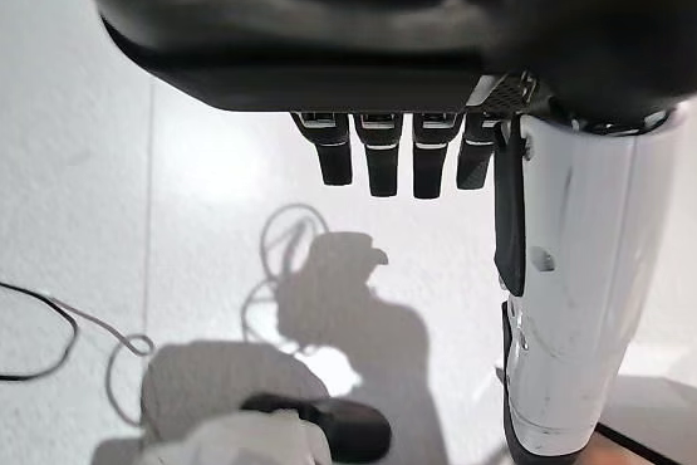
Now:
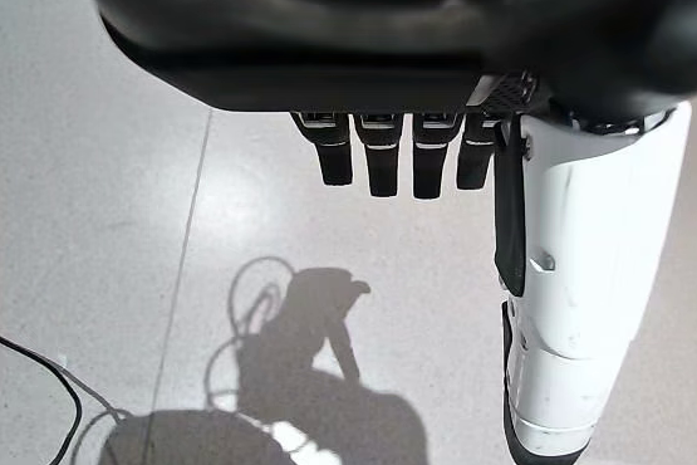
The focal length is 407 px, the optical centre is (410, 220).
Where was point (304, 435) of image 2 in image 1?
[297, 343]
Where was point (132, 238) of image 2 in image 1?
[94, 171]
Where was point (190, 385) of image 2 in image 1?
[178, 307]
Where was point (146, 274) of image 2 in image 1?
[115, 206]
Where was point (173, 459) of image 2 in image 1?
[171, 376]
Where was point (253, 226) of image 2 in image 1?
[218, 148]
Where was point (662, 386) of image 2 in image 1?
[654, 269]
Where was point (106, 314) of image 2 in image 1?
[81, 249]
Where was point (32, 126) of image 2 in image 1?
out of view
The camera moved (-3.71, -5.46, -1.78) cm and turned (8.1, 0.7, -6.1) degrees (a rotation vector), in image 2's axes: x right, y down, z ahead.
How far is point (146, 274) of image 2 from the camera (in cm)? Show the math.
Match in image 1: (115, 206)
Lens distortion: small
Corrected for the turn = (115, 206) rotated by (-8.1, -0.7, 6.1) degrees = (108, 232)
Shift in y = 232 - 274 = -42 px
Pixels from centre = 232 - 220 = 12 px
Depth = (focal length × move down - pixels from centre × move ahead) / shift = (407 × (-5.46) - 12 × (-1.78)) / (-42) = (-2222.22 - (-21.36)) / (-42) = -2200.86 / (-42) = 52.4 cm
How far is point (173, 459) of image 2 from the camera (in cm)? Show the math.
Match in image 1: (171, 376)
Lens distortion: small
Corrected for the turn = (171, 376) rotated by (-8.1, -0.7, 6.1) degrees = (129, 418)
Shift in x = 129 - 173 = -44 px
Pixels from centre = 129 - 410 = -281 px
Depth = (focal length × move right - pixels from centre × move ahead) / shift = (407 × (-3.71) - (-281) × (-1.78)) / (-44) = (-1509.97 - 500.18) / (-44) = -2010.15 / (-44) = 45.7 cm
